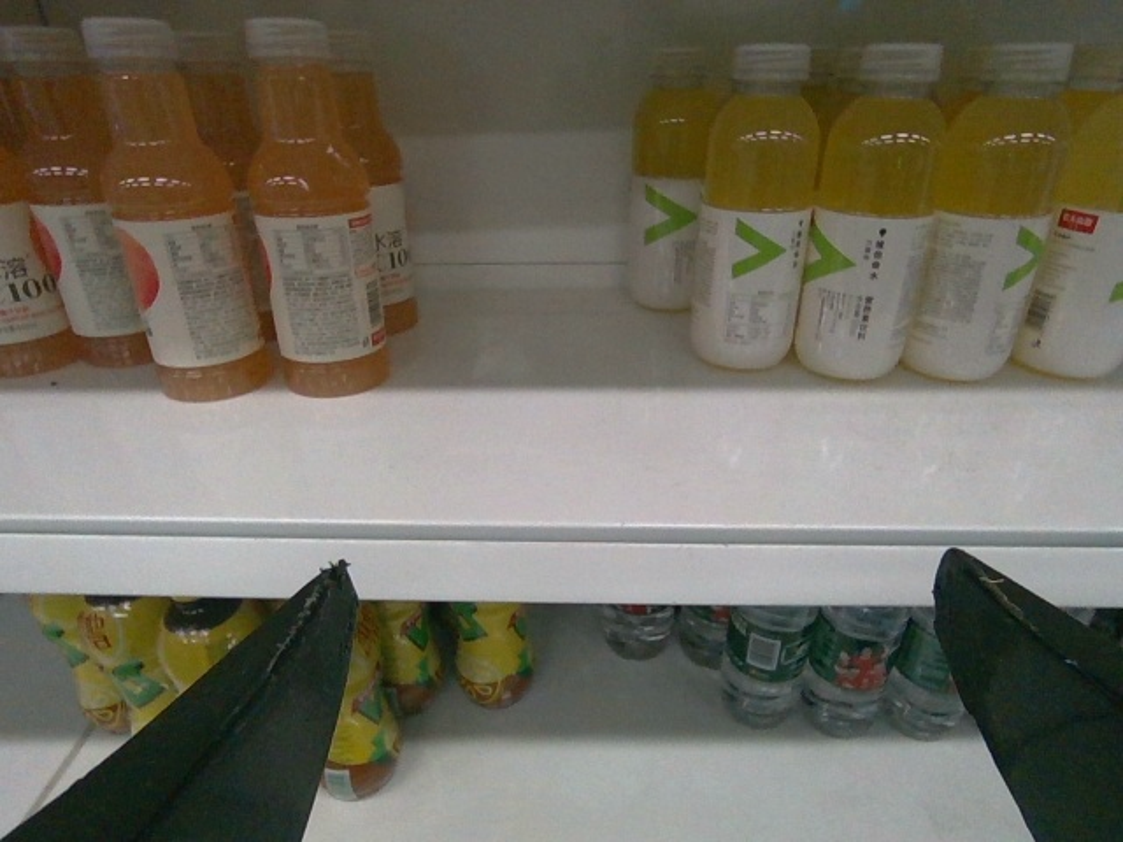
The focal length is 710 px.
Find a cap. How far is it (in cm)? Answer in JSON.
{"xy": [271, 35], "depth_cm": 34.3}
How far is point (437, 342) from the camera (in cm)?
49.2
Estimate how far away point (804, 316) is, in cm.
42.8
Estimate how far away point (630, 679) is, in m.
0.609
